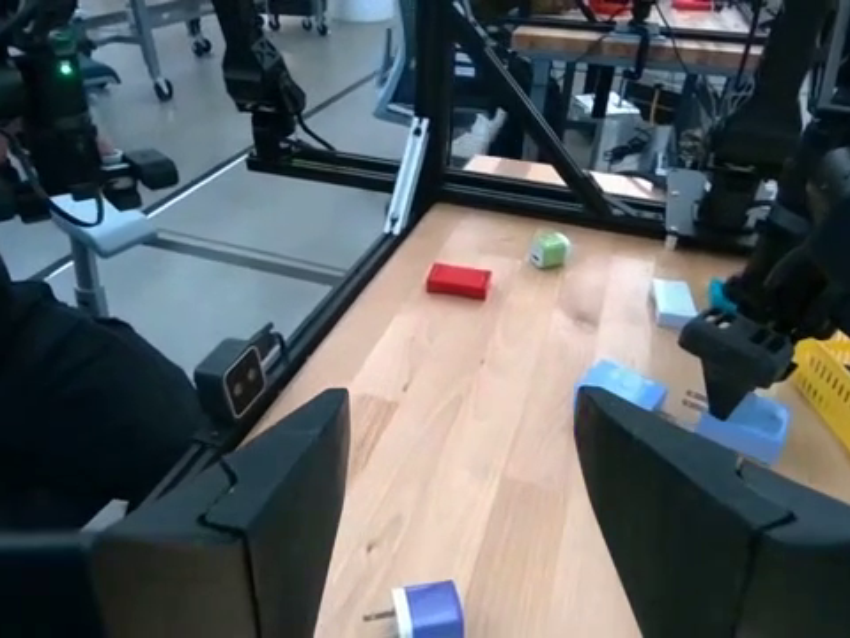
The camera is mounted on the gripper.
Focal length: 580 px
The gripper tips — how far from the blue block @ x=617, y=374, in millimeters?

around 376 millimeters

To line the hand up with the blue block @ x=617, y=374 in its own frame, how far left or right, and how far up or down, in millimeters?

right 147 millimeters and down 147 millimeters

